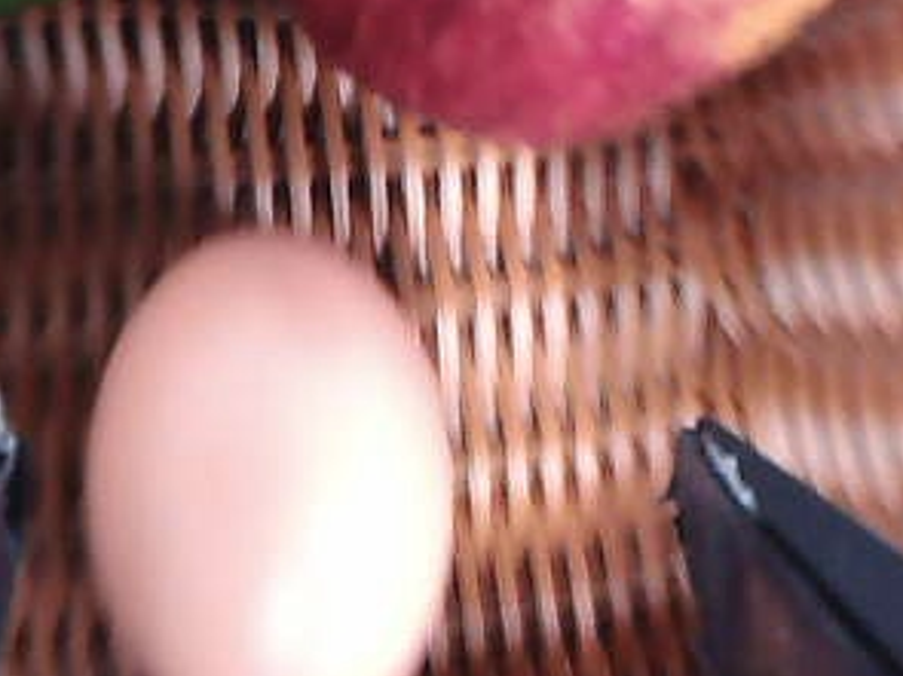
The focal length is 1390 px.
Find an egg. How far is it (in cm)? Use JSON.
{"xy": [270, 445], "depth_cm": 15.4}
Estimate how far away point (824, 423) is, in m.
0.19
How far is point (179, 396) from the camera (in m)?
0.16
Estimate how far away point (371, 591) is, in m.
0.16
